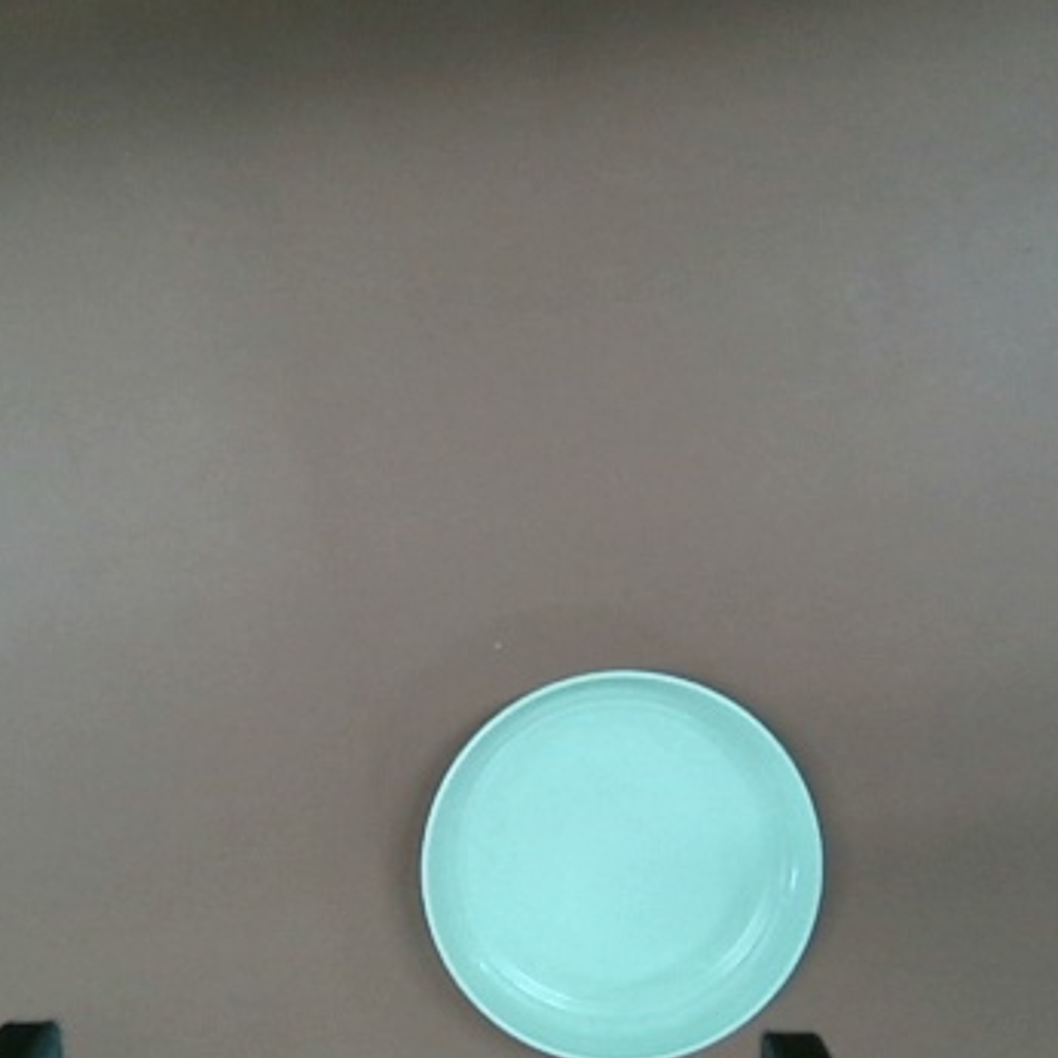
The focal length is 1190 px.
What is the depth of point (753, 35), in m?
0.579
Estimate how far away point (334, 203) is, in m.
0.580
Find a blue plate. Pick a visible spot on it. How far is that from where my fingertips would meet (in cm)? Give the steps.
Where the fingertips would meet: pixel (421, 1056), depth ≈ 16.4 cm
Blue plate: pixel (625, 857), depth ≈ 60.1 cm
Ahead = object depth − fingertip depth = 60.1 − 16.4 = 43.7 cm
Right of the fingertips ≈ 7.4 cm
Down from the fingertips ≈ 5.8 cm
Straight-line distance = √(ahead² + right² + down²) = √(43.7² + 7.4² + 5.8²) = 44.7 cm
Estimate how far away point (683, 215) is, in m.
0.584
